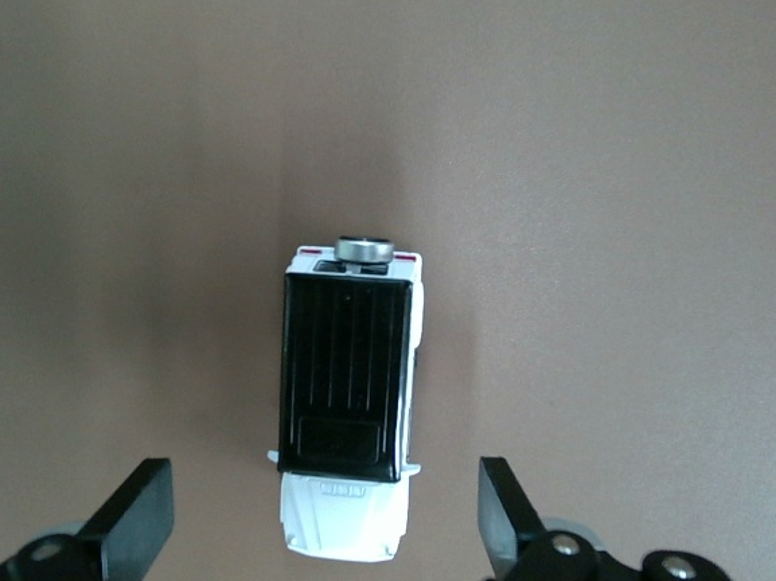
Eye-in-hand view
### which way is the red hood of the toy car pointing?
The hood is white, not red, and it points toward the bottom of the image.

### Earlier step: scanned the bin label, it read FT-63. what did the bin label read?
The bin label read FT-63.

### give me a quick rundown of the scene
A toy SUV with a spare wheel on its back sits on a plain brownish surface, seen from above. Two dark gripper fingers come in from the lower left and lower right, open and not holding anything.

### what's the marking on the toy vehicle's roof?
parallel lengthwise ridges

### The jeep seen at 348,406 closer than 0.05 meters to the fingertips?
Yes

